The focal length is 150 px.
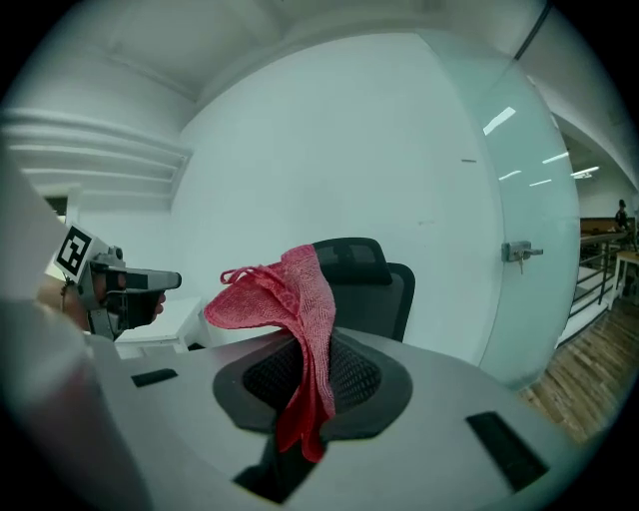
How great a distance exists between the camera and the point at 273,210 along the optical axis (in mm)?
794

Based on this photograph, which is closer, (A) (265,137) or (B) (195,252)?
(A) (265,137)

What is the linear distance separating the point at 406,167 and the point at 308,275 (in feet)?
2.434

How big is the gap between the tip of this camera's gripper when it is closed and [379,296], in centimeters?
52.6

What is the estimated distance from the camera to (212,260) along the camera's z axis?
100.5cm

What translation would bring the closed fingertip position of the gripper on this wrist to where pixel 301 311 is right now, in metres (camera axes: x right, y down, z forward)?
(-0.005, -0.016, -0.016)

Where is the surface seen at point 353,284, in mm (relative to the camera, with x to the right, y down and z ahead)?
(136, 128, 590)

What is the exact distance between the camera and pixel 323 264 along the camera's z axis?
59.9 centimetres

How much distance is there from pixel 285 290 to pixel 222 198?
1.119 meters

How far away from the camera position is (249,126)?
0.791m

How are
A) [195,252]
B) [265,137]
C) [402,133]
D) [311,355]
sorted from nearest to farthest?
[311,355]
[402,133]
[265,137]
[195,252]

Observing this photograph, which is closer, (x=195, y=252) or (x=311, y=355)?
(x=311, y=355)

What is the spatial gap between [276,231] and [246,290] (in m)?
0.736

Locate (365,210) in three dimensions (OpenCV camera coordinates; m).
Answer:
(0.208, -0.194, 0.652)

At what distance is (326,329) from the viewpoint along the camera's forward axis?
0.287 feet

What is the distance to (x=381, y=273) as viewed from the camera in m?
0.497

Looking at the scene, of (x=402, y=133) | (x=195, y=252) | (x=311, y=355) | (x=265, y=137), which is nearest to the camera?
(x=311, y=355)

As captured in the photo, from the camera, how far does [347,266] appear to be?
56.7 cm

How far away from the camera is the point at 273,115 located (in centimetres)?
73.2

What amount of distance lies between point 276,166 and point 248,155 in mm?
257

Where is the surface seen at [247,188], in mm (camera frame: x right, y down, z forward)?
(-447, -400, 834)

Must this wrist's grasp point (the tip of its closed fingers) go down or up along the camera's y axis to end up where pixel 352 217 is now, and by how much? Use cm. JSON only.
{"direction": "up", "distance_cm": 21.8}

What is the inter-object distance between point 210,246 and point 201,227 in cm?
19.6

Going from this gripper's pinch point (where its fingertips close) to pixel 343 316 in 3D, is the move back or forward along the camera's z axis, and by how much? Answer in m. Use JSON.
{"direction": "forward", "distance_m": 0.498}

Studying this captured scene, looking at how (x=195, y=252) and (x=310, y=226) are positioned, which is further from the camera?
(x=195, y=252)

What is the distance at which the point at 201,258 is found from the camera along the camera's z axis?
1055 mm
